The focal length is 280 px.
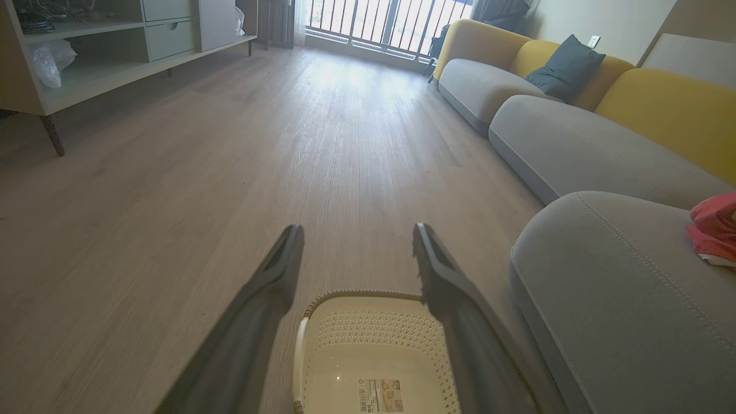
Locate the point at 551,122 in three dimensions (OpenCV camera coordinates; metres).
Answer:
(0.828, -0.341, 1.243)

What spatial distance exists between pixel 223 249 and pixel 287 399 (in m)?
0.389

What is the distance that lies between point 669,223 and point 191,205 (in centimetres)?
110.6

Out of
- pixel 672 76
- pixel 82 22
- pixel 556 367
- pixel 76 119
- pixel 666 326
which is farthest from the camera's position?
pixel 672 76

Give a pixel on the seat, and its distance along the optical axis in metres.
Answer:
(604, 275), 0.476 metres

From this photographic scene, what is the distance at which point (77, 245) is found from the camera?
62.8cm

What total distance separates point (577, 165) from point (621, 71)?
1008mm

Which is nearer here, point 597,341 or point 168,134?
point 597,341

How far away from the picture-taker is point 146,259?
0.638 m

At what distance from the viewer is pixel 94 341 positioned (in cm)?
48.0

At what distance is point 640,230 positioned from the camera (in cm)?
47.9

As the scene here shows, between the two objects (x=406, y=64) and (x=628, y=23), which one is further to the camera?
(x=406, y=64)

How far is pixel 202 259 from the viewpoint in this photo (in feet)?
2.199

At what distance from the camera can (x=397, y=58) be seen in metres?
3.368

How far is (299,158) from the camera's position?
114.3 centimetres

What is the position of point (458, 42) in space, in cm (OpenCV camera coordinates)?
(85.1, -143.1, 257.2)

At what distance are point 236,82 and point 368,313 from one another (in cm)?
173.9

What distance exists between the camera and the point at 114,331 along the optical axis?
0.503 m
